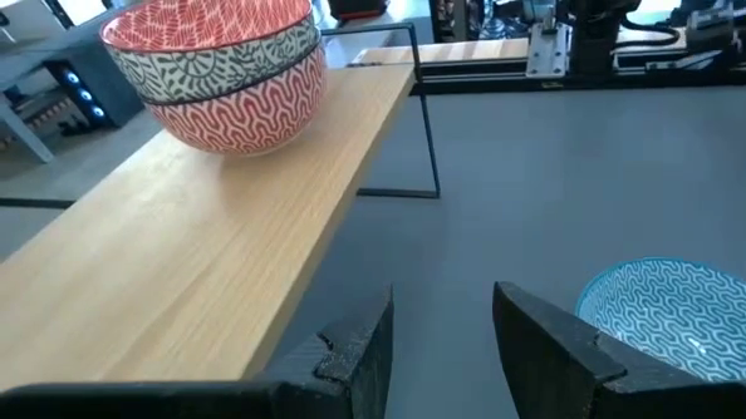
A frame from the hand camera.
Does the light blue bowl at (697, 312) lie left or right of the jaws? Should be right.
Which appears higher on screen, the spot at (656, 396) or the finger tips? In the image, the finger tips appear higher than the spot at (656, 396).
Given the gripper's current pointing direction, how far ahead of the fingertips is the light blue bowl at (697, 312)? The light blue bowl at (697, 312): 13.3 centimeters.
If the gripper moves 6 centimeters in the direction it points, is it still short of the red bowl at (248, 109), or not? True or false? true
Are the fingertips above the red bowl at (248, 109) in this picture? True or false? False.
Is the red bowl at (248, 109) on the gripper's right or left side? My answer: left.
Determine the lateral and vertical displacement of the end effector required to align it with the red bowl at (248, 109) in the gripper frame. It's 9.9 centimeters to the left and 4.1 centimeters up.
